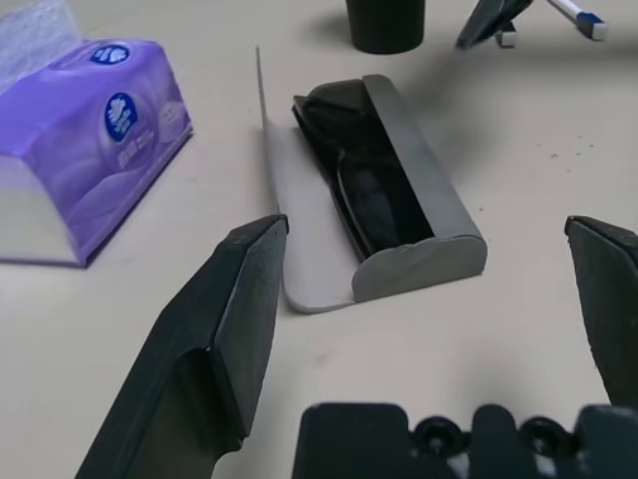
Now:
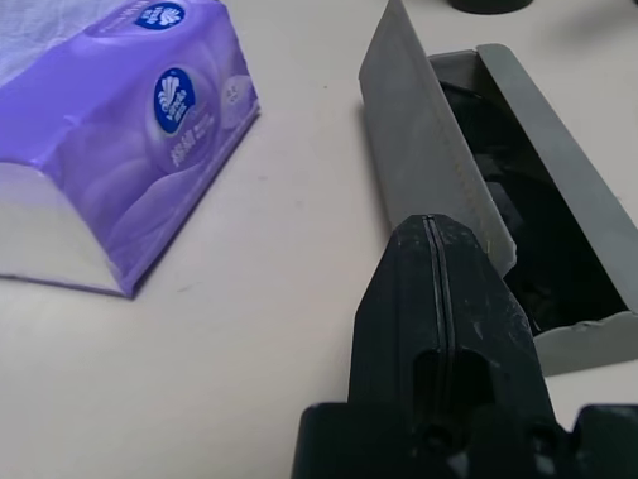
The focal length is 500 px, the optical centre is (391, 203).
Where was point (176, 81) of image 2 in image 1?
[122, 102]
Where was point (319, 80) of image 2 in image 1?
[243, 107]
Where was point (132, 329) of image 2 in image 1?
[86, 288]
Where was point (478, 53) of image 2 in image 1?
[363, 81]
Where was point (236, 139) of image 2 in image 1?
[173, 152]
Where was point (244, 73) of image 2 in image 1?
[178, 100]
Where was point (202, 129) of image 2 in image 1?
[144, 141]
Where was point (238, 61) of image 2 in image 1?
[173, 90]
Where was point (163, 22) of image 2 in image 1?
[112, 59]
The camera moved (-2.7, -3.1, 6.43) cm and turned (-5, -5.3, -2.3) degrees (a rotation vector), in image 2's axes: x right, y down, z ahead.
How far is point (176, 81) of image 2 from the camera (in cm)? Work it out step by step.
Same point in image 1: (122, 102)
Lens distortion: small
Without the rotation = (122, 102) rotated by (5, 5.3, 2.3) degrees = (179, 51)
Shift in y = 51 − 81 = -30 px
Pixels from centre = 51 − 203 = -152 px
Depth = (focal length × move down − pixels from centre × move ahead) ÷ shift = (500 × (-3.1) − (-152) × 6.43) ÷ (-30) = (-1550 − (-977.36)) ÷ (-30) = -572.64 ÷ (-30) = 19.1 cm
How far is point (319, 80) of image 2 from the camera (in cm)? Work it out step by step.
Same point in image 1: (243, 107)
Lens distortion: small
Without the rotation = (243, 107) rotated by (5, 5.3, 2.3) degrees = (294, 59)
Shift in x = 294 − 319 = -25 px
Pixels from centre = 294 − 391 = -97 px
Depth = (focal length × move right − pixels from centre × move ahead) ÷ shift = (500 × (-2.7) − (-97) × 6.43) ÷ (-25) = (-1350 − (-623.71)) ÷ (-25) = -726.29 ÷ (-25) = 29.1 cm
